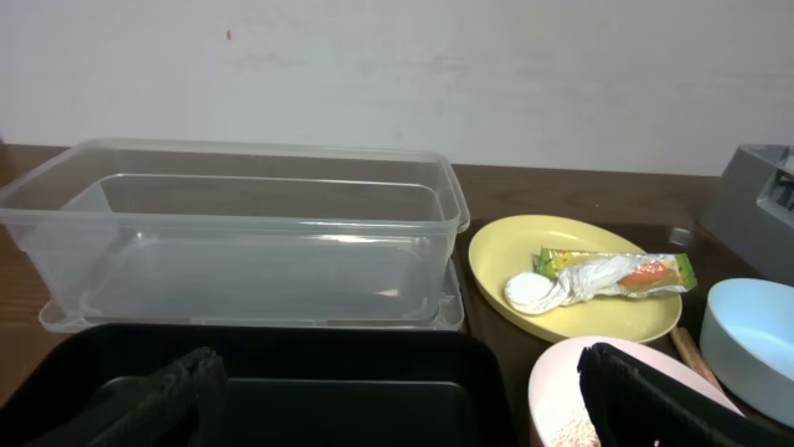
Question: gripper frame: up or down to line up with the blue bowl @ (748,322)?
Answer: Down.

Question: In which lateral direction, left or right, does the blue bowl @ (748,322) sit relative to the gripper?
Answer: Right.

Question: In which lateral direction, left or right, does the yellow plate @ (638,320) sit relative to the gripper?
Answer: Right.

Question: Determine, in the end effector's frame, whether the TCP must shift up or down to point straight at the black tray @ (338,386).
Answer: Down.

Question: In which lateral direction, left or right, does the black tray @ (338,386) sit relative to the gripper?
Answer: Left.

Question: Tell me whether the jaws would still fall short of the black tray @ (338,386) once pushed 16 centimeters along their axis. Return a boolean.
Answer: False

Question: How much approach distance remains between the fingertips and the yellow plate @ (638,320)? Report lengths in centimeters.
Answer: ~19.8 centimeters.

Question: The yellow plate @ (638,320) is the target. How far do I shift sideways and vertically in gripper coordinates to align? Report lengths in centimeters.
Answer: Right by 20.2 centimeters, then down by 15.0 centimeters.

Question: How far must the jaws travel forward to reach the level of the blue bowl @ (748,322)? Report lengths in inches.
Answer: ~7.4 inches.

